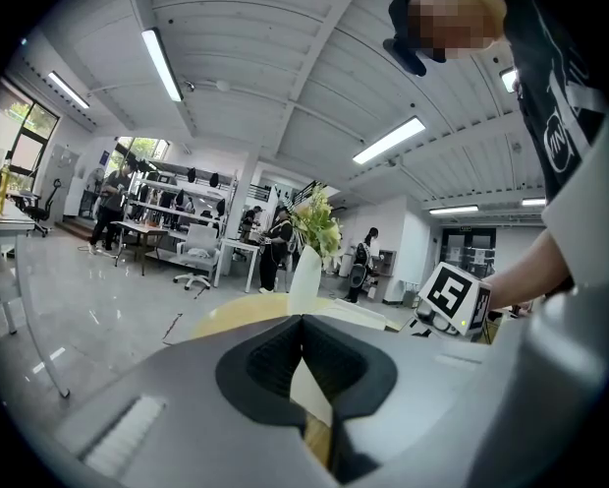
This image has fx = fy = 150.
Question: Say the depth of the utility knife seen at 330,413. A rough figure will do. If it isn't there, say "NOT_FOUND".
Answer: NOT_FOUND

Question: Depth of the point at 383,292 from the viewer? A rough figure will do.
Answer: 3.5 metres

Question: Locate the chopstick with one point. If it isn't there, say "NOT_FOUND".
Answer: NOT_FOUND

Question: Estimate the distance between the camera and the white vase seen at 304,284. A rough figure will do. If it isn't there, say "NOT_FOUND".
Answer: 0.4 metres

